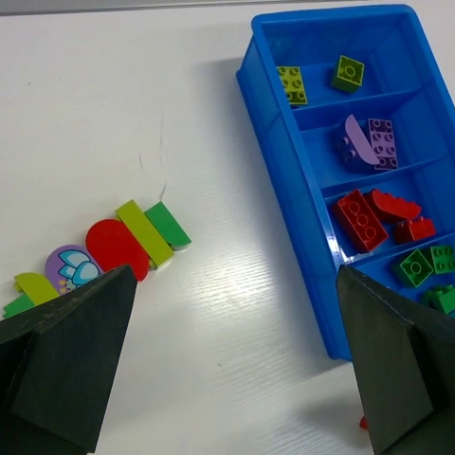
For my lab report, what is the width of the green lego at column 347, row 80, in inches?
1.3 in

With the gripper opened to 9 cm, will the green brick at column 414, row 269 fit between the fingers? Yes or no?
Yes

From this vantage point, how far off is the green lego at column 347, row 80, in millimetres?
435 mm

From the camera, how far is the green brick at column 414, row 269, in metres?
0.415 m

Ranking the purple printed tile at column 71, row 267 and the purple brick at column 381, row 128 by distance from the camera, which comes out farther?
The purple brick

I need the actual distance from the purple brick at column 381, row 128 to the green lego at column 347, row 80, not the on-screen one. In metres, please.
0.070 m

